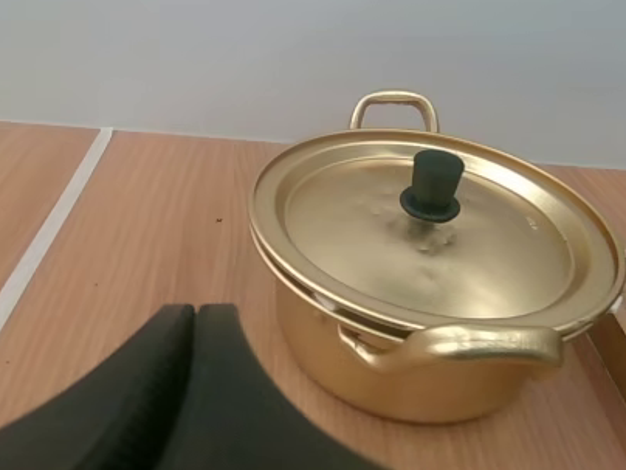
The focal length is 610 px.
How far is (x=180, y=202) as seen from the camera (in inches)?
16.40

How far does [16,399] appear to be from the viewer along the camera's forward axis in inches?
10.57

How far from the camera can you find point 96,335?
30.7cm

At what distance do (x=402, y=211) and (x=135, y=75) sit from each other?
0.918 ft

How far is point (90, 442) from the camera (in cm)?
6.7

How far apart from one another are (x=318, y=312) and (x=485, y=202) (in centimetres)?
11.2

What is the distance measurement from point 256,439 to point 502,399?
0.779 feet

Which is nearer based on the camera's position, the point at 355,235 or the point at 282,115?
the point at 355,235

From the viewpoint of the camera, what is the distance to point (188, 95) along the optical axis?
0.475m

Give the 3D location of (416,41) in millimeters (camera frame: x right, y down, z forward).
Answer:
(77, -146, 450)

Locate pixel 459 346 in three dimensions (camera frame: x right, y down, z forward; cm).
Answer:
(4.9, 3.8, 21.2)

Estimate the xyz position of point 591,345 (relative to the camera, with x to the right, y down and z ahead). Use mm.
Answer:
(150, 59, 342)

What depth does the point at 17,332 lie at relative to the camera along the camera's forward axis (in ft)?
0.988

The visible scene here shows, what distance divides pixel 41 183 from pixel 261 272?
181mm

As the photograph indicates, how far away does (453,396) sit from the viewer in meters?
0.263

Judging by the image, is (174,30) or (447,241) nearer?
(447,241)

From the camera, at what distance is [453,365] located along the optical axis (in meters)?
0.244

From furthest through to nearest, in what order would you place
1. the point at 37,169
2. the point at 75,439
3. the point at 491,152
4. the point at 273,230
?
the point at 37,169, the point at 491,152, the point at 273,230, the point at 75,439

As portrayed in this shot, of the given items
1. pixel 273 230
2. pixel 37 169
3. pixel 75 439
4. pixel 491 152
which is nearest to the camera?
pixel 75 439

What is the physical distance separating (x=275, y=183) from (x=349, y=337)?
90 millimetres

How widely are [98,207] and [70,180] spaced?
44 millimetres

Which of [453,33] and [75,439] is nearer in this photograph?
[75,439]

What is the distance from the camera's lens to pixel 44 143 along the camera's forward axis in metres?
0.463
